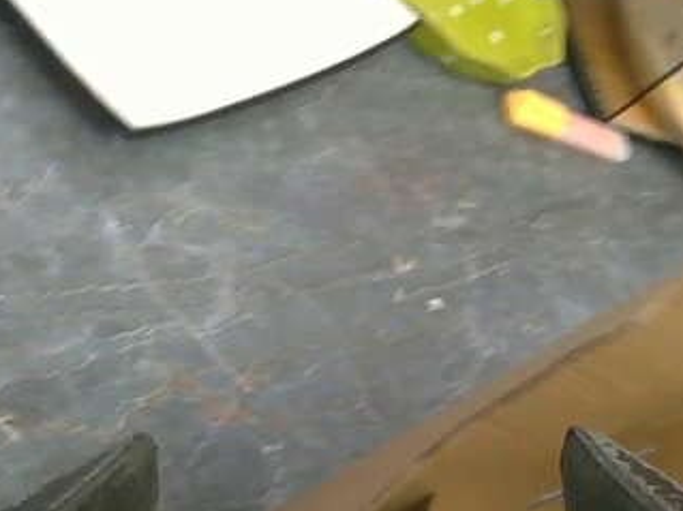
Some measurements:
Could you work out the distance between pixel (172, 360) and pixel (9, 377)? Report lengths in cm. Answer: The distance is about 5.8 centimetres.
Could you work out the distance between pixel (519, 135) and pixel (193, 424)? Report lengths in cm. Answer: The distance is about 31.3 centimetres.
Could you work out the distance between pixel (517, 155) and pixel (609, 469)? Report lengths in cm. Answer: The distance is about 40.7 centimetres.
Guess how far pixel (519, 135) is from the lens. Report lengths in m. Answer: Around 0.526 metres.
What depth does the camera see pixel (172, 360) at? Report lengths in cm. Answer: 30.2 centimetres or so.
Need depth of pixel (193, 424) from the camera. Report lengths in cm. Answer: 29.4 centimetres.
